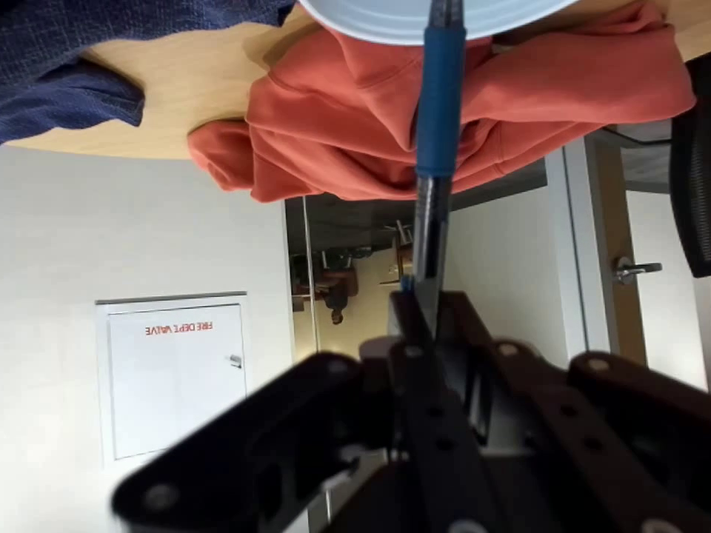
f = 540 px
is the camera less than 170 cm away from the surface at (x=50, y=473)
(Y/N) N
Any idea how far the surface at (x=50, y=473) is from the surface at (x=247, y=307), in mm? 1226 mm
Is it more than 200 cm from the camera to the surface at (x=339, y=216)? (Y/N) Y
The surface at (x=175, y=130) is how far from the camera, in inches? 24.3 in.
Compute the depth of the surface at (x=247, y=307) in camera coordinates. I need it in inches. About 119.6 in from the camera.
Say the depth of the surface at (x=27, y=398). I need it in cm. Its depth is about 238.3 cm.
